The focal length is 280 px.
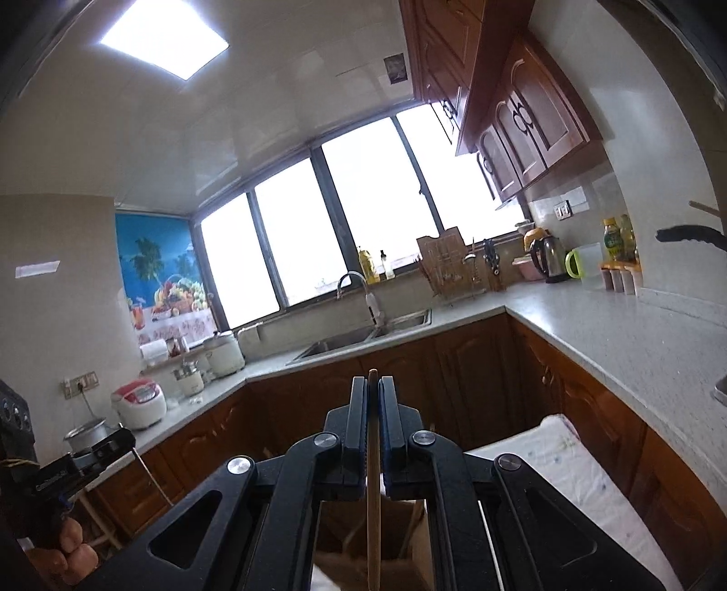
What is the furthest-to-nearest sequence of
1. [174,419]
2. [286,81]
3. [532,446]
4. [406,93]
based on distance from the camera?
[406,93] → [286,81] → [174,419] → [532,446]

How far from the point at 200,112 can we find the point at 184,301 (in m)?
1.44

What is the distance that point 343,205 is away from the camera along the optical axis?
2.01 metres

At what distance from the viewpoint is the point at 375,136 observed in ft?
6.14

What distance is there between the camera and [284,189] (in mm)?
2055

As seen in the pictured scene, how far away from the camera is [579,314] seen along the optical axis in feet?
1.99

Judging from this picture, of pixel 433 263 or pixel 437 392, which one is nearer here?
pixel 437 392

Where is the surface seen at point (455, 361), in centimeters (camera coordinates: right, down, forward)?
(39.6, 22.6, 121.5)

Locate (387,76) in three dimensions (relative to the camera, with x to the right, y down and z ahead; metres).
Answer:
(0.123, -1.520, 1.331)

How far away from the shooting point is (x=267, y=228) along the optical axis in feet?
6.99

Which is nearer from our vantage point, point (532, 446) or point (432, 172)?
point (532, 446)

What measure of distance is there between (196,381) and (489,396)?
5.289 feet

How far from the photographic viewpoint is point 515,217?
1.82 m

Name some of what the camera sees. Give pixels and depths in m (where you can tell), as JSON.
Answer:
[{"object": "slender light wooden stick", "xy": [374, 499]}, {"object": "brown open-topped container", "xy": [390, 570]}, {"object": "white patterned cloth", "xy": [567, 459], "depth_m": 0.309}]

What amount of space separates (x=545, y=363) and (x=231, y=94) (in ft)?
6.09

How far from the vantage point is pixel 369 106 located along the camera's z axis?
1.66 meters

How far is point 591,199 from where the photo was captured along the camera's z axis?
943 mm

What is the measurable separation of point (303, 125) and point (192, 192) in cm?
105.0
